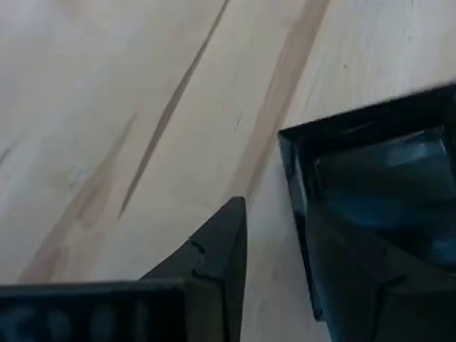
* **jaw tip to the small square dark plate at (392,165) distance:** 1.8 inches.
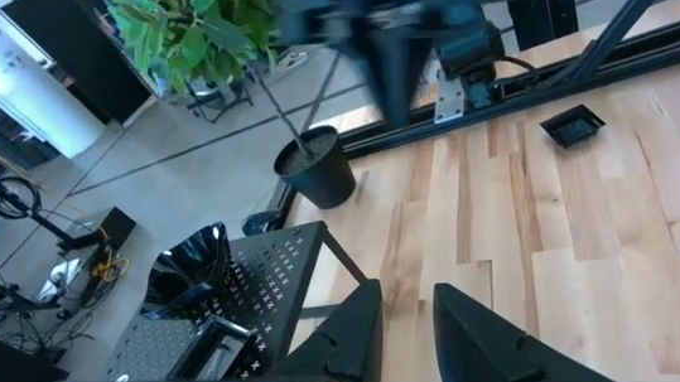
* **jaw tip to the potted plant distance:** 16.3 inches.
